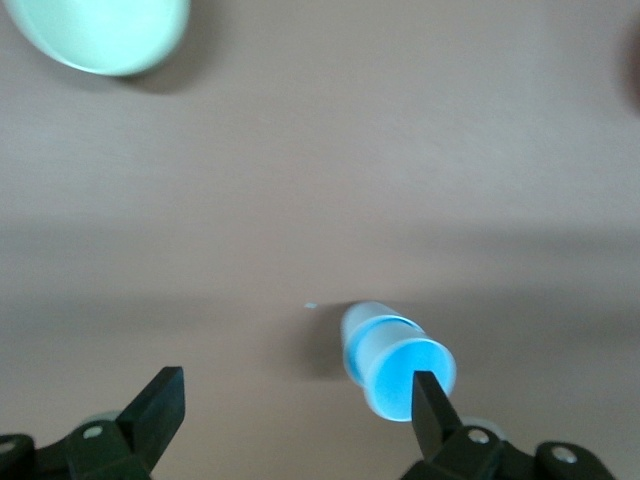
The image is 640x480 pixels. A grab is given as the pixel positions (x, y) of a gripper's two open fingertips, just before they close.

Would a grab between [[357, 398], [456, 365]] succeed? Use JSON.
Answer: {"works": true}

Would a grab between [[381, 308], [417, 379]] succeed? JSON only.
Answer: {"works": true}

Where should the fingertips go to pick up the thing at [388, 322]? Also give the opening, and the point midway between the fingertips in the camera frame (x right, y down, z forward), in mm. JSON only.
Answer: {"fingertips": [[355, 387], [446, 338]], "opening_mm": 84, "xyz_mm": [63, 97, 315]}

